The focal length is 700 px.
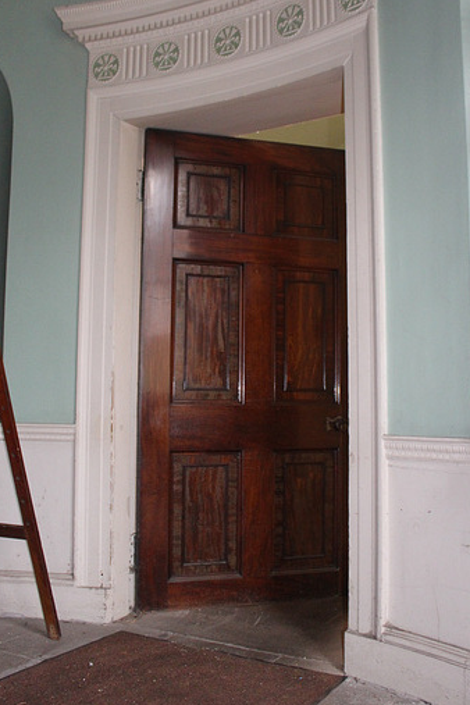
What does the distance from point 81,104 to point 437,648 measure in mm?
2592

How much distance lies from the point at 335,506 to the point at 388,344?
3.85ft

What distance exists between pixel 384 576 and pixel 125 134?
2.15m

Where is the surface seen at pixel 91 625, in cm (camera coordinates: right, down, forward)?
(-59, 111, 292)

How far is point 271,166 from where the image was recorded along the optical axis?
3288 millimetres

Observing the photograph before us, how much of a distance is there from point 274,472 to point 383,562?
3.10 ft

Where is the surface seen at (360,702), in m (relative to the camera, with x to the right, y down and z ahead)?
(0.39, 1.07, 2.17)

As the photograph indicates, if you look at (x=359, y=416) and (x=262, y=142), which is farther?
(x=262, y=142)

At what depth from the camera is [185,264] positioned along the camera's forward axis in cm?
320

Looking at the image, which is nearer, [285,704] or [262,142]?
[285,704]

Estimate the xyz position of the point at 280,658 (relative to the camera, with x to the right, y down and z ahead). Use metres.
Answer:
(0.16, 1.10, 2.56)

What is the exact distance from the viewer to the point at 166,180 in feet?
10.4

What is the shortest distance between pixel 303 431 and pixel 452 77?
169 centimetres

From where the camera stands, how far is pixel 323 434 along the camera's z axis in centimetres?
329

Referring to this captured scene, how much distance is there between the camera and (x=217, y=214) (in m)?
3.24

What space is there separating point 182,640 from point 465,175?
199 centimetres

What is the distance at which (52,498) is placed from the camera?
304 cm

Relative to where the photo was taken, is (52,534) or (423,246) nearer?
(423,246)

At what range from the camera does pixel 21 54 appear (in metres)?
3.21

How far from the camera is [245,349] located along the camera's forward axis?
3210mm

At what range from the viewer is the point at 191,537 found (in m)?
3.15
